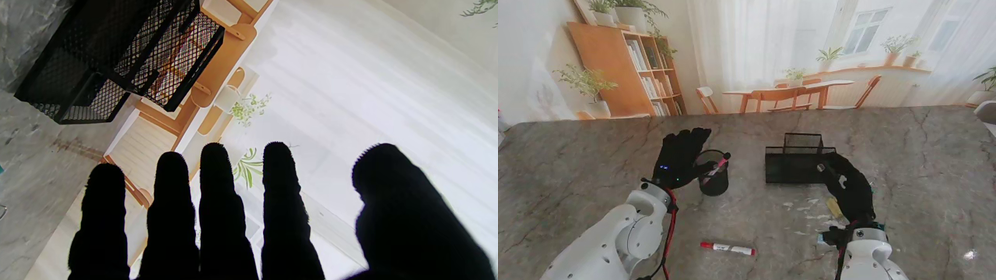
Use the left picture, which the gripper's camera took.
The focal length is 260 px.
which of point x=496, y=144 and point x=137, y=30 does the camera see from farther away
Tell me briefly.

For point x=496, y=144 versus point x=137, y=30, the deeper object is point x=496, y=144.

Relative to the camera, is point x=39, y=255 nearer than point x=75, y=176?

nope

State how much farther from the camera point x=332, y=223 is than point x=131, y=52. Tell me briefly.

With point x=131, y=52 set to zero depth, point x=332, y=223 sits at 232 mm.

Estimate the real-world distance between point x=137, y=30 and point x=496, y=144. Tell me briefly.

In the real scene, point x=137, y=30 and point x=496, y=144 are separated by 568 mm, point to point.

